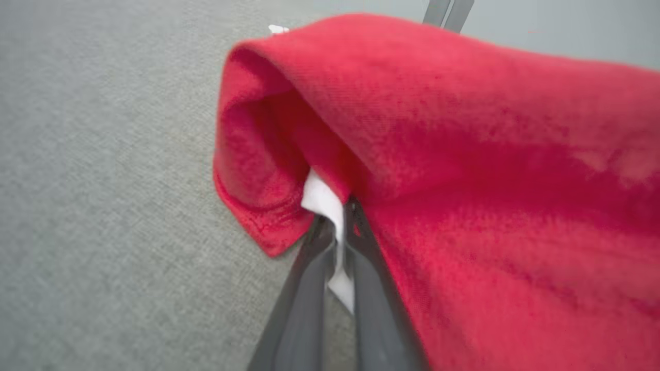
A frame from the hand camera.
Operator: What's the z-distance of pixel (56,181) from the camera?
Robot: 11.4 centimeters
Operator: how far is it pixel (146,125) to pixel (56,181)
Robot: 4.8 centimeters
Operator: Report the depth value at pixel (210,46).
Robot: 19.8 centimeters
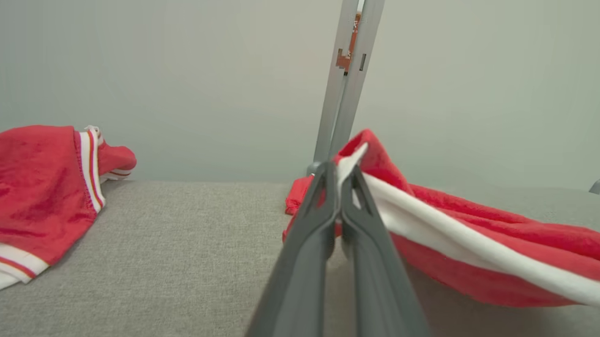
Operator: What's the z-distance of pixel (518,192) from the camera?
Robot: 46.8 centimeters
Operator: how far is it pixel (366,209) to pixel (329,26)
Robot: 54.6 centimeters
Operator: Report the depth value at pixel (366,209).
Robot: 8.4 centimeters
